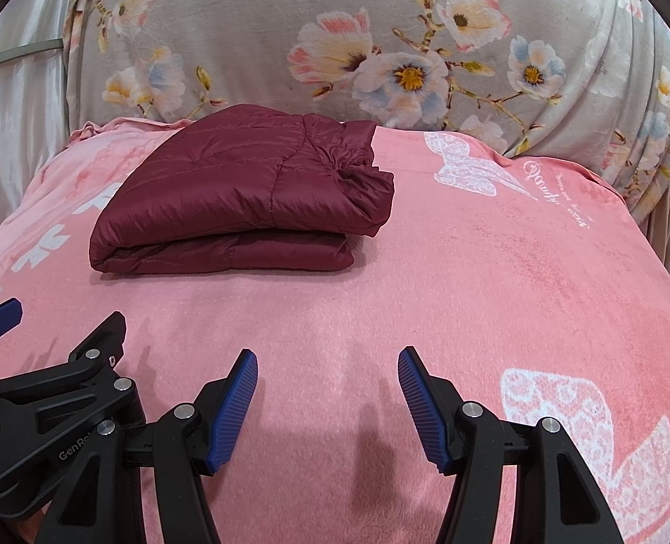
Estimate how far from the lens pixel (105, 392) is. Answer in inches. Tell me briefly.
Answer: Pixel (105, 392) sits 2.6 inches from the camera.
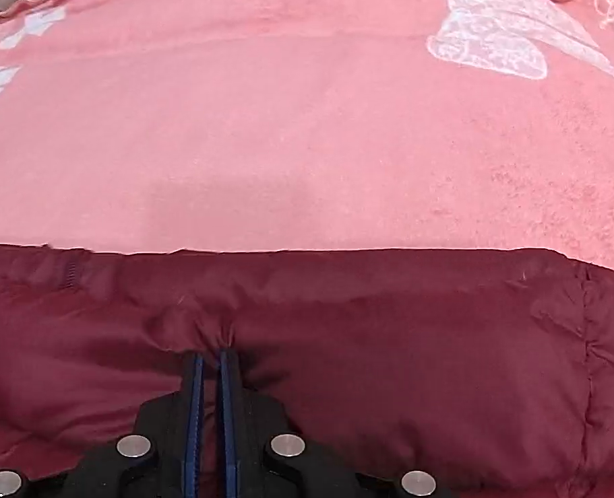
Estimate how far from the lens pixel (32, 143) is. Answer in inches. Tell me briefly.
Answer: Pixel (32, 143) sits 11.6 inches from the camera.
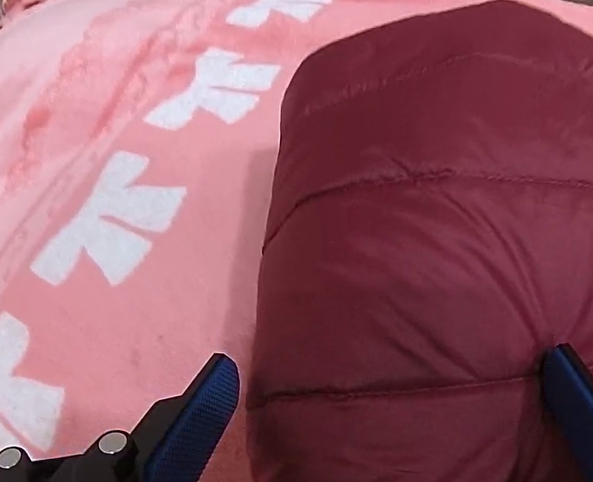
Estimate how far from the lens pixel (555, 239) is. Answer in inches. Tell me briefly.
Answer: Pixel (555, 239) sits 4.2 inches from the camera.
